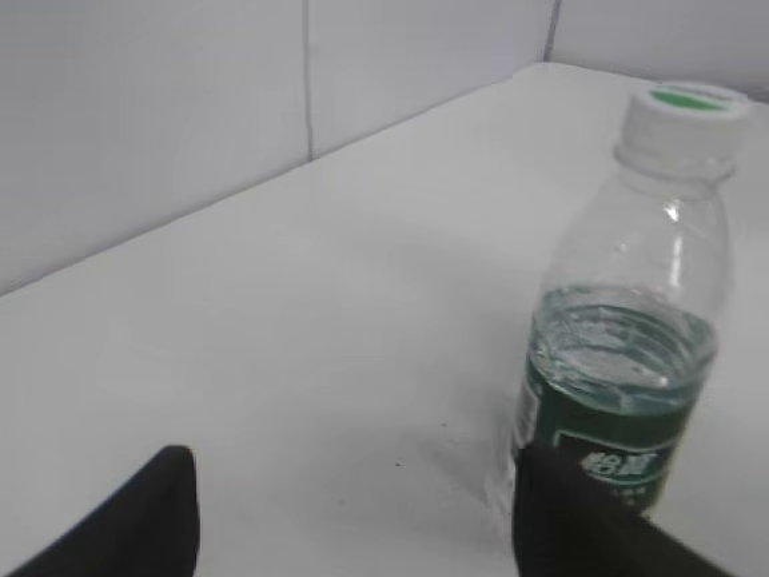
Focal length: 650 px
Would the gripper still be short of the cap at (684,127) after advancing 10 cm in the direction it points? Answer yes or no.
No
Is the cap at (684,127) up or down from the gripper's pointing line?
It's up.
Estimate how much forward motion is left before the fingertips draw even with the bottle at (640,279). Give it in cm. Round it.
Approximately 9 cm.
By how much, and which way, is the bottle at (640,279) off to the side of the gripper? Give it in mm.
86 mm to the right, more or less.
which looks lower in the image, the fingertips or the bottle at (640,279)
The fingertips are lower in the image.
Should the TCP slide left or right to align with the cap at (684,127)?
Right, I think.
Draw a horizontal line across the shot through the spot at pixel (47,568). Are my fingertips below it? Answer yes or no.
No.
